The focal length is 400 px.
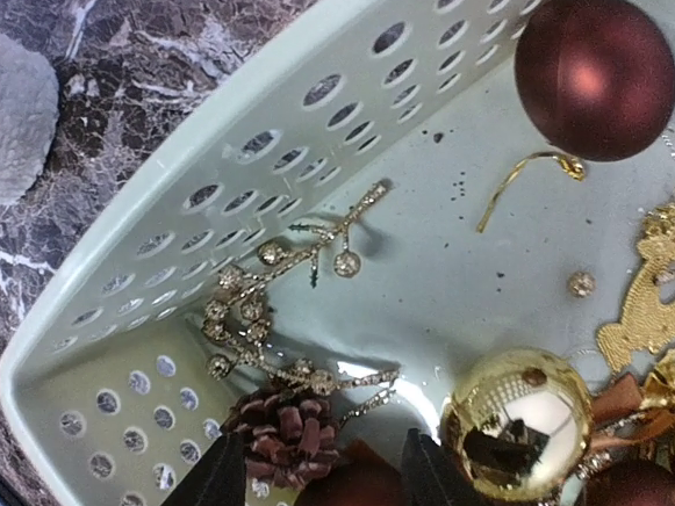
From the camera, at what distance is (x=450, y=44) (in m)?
0.081

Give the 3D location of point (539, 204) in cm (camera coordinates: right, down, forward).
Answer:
(6.8, -1.6, 12.1)

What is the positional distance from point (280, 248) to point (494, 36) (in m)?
0.097

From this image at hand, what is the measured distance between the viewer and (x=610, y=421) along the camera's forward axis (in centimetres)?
11.4

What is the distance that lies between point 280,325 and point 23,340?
8.9 centimetres

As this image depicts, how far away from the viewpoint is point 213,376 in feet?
0.487

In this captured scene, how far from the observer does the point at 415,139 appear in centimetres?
12.8

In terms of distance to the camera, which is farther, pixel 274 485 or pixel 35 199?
pixel 35 199

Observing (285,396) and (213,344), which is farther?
(213,344)

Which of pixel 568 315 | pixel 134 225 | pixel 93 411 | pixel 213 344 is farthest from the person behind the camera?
pixel 213 344

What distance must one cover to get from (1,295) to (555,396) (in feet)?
0.938

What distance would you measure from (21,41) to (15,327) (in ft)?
0.583

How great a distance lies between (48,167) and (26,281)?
68 millimetres

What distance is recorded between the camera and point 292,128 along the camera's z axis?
0.240 ft

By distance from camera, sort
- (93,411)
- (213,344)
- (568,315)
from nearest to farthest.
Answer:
1. (93,411)
2. (568,315)
3. (213,344)

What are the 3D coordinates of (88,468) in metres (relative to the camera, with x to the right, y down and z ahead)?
(-0.070, 0.061, 0.086)

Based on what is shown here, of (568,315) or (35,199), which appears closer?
(568,315)

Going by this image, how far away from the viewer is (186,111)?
145 mm

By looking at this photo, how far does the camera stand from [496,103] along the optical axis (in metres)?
0.121

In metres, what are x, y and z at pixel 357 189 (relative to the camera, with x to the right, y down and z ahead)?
(0.007, -0.021, 0.133)

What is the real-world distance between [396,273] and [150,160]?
0.091 m

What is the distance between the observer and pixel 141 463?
0.101 metres

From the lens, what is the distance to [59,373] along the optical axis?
0.308 ft
